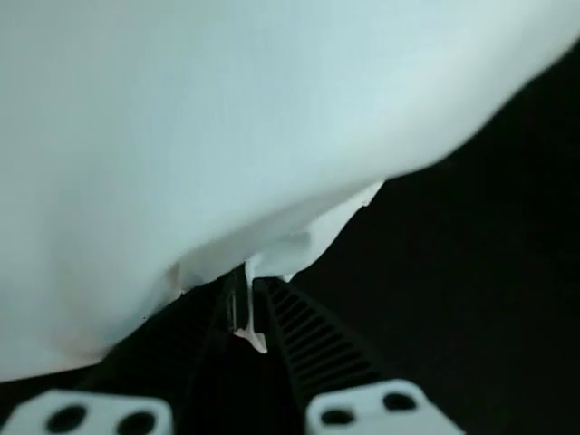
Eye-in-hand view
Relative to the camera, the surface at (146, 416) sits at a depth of 8 centimetres.
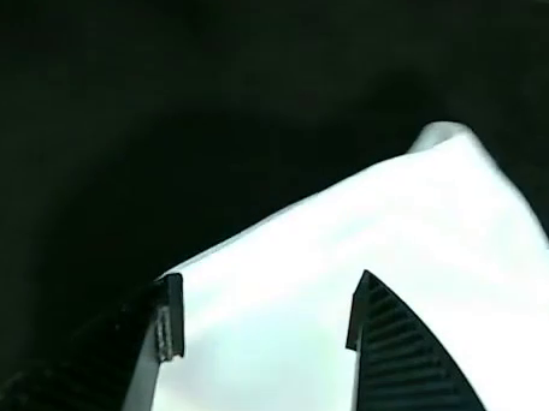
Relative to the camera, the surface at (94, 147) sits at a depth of 18 centimetres.
